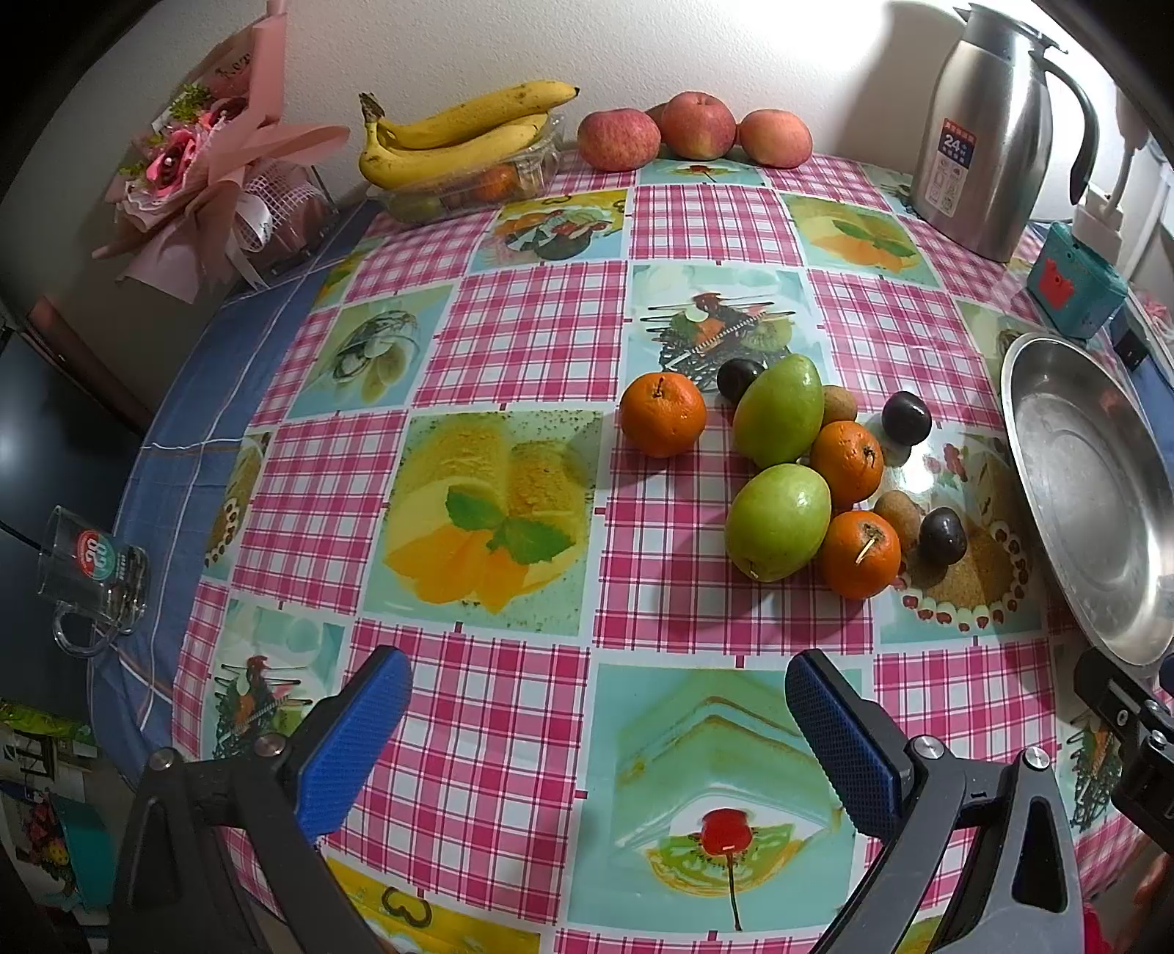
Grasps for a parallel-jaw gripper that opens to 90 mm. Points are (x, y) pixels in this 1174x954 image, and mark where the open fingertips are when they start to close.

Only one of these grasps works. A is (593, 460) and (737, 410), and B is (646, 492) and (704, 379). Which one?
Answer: B

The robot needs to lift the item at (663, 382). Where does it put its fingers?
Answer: [[609, 376], [701, 503]]

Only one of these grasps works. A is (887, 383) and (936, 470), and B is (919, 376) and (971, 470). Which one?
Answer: A

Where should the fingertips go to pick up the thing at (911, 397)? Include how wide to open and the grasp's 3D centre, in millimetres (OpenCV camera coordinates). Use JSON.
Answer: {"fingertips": [[866, 398], [936, 459]], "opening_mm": 50, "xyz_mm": [162, -47, 195]}

